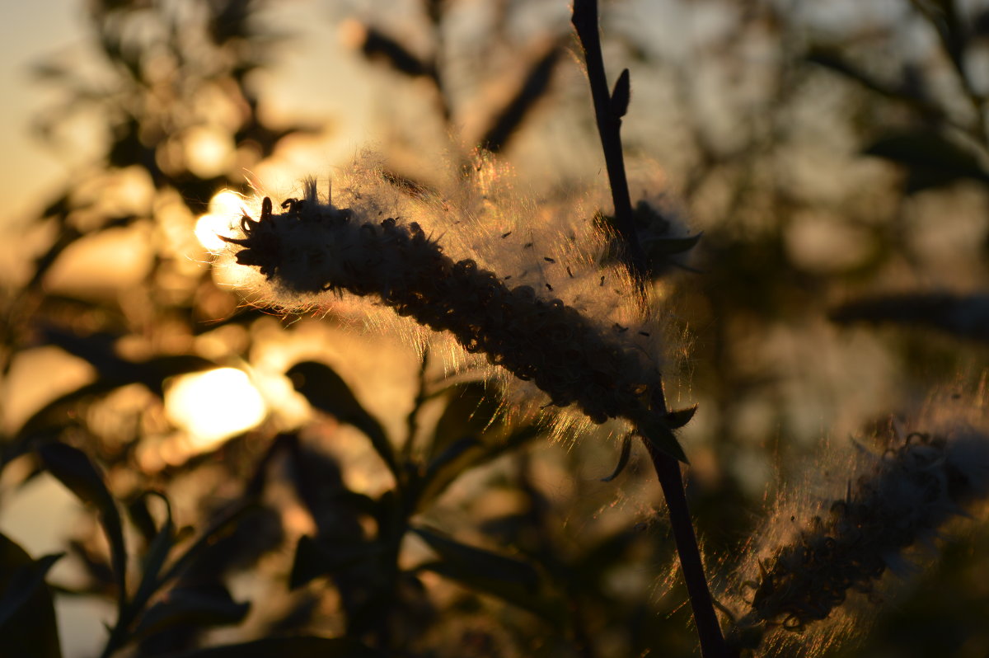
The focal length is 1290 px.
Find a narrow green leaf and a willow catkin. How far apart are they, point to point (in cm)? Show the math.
Narrow green leaf: pixel (91, 495), depth ≈ 20.5 cm
Willow catkin: pixel (458, 303), depth ≈ 15.1 cm
Difference in the image plane ≈ 6.7 cm
Depth difference = 20.5 - 15.1 = 5.4 cm
Distance = sqrt(difference in the image plane^2 + depth difference^2) = sqrt(6.7^2 + 5.4^2) = 8.6 cm
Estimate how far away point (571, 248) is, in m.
0.16
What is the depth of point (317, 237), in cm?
14.7
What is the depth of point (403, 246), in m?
0.15
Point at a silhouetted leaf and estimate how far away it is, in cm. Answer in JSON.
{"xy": [123, 366], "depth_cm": 24.4}
